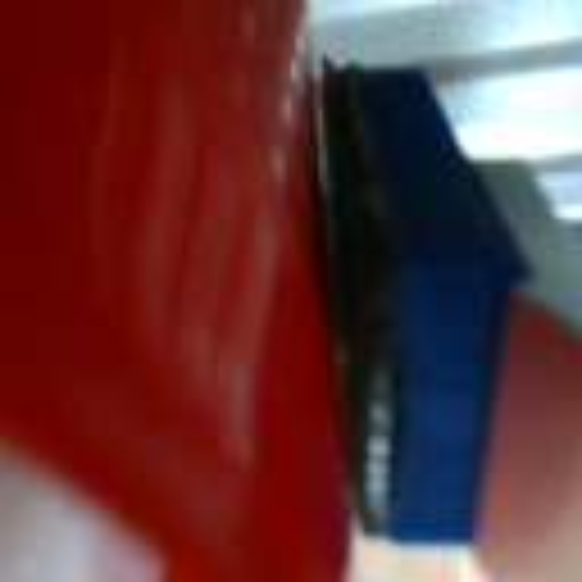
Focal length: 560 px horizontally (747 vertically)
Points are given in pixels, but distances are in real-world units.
1. Point <484, 129> to point <484, 115>, how far?
approximately 0.4 cm
2. Find the depth of point <484, 129>.
approximately 22.4 cm
3. Where along the depth axis is point <484, 115>, counting from the camera?
approximately 22.1 cm
4. What is the depth value of point <529, 97>?
approximately 21.7 cm
